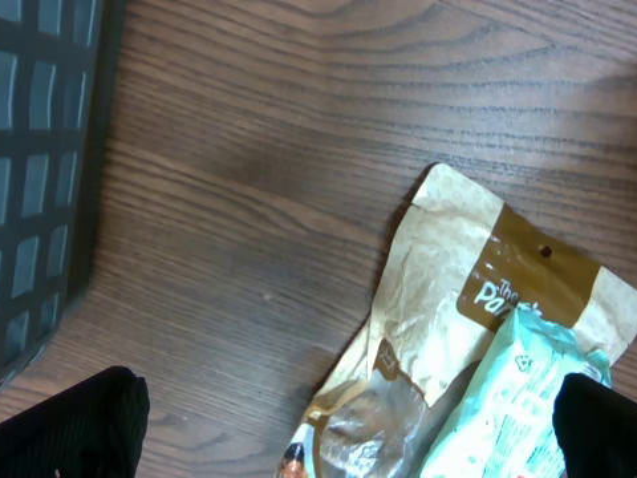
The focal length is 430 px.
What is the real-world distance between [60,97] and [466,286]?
0.203 metres

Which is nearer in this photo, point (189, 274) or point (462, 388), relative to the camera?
point (462, 388)

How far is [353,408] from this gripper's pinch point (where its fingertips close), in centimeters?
16.0

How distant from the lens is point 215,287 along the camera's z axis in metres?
0.266

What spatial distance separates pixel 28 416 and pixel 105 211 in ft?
0.693

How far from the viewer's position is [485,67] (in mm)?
222

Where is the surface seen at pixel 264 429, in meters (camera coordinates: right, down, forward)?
(-0.035, 0.125, 0.284)

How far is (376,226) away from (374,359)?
0.248 feet

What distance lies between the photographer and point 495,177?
0.233 metres

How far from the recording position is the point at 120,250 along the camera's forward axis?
10.54 inches

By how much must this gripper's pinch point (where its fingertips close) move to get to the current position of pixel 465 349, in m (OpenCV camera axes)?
(0.070, 0.023, 0.120)

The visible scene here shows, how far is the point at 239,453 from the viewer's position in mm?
290

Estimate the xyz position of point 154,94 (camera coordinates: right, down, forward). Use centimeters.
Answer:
(-9.1, -8.0, 24.5)

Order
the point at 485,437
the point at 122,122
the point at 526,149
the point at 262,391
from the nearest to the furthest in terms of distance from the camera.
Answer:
the point at 485,437, the point at 526,149, the point at 122,122, the point at 262,391

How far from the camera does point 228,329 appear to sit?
271 millimetres

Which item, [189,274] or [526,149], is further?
[189,274]

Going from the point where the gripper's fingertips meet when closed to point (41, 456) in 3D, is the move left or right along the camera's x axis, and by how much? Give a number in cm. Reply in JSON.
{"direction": "left", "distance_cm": 4.9}

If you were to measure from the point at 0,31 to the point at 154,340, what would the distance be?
189 millimetres

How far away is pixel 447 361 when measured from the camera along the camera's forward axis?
0.710ft

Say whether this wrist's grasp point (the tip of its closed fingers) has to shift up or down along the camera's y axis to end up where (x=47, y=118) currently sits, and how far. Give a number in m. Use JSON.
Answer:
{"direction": "up", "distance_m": 0.082}

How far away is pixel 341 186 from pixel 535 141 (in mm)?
109

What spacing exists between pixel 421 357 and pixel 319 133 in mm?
132

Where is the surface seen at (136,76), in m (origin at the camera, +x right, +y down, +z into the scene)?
(-0.100, -0.090, 0.244)

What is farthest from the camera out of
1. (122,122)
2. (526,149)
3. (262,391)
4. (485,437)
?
(262,391)

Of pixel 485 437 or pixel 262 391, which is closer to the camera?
pixel 485 437

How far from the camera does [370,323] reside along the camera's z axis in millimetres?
252

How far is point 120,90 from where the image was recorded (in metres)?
0.246
